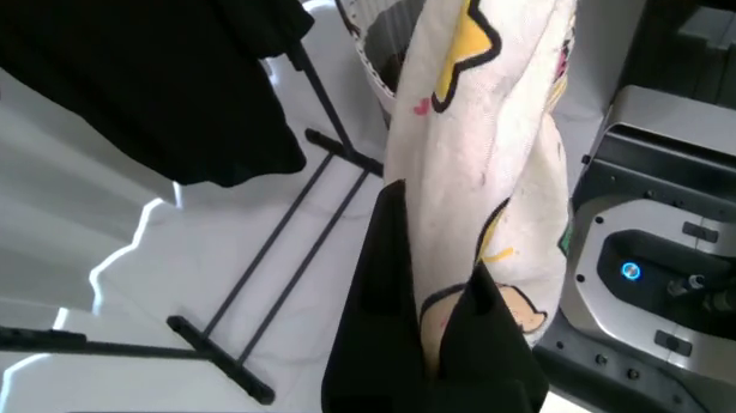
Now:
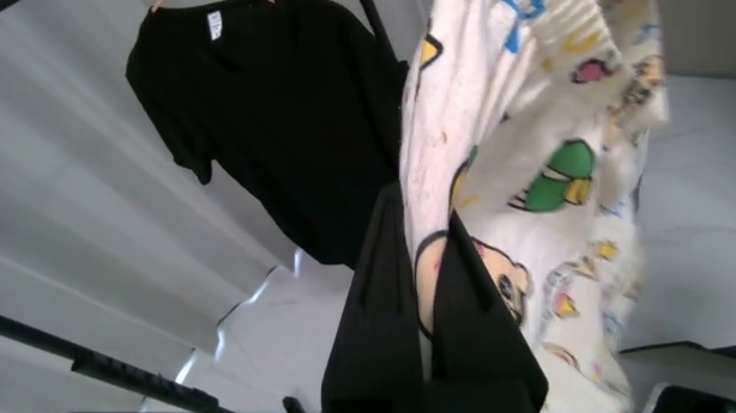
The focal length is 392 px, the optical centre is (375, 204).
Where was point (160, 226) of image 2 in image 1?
out of view
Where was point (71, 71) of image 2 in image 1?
out of view
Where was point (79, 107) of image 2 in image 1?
out of view
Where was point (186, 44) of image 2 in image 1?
out of view
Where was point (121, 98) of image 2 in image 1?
out of view
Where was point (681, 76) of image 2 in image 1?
out of view
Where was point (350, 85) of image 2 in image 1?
out of view
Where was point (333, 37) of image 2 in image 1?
out of view
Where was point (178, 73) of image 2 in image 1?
out of view
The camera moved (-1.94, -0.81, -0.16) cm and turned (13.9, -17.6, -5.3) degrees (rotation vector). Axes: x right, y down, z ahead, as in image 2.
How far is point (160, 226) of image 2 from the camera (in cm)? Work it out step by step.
Match in image 1: out of view, so can't triangulate
Depth by eye ~ 120.2 cm
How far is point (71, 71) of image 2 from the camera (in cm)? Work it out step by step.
Match in image 1: out of view, so can't triangulate
Depth by eye ~ 90.6 cm
